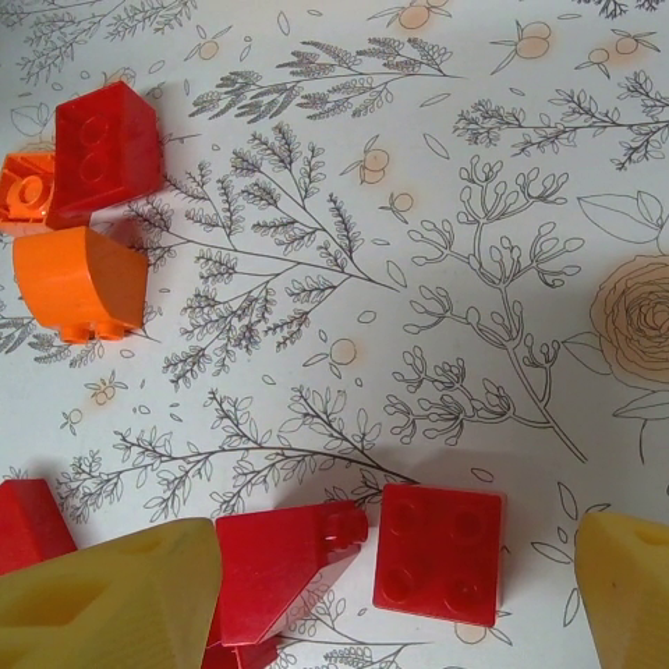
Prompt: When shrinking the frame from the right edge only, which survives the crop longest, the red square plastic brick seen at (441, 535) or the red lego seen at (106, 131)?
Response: the red lego

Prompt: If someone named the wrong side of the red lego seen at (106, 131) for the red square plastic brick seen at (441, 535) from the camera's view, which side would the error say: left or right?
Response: left

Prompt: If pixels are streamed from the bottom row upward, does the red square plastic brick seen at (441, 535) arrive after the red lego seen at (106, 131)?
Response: no

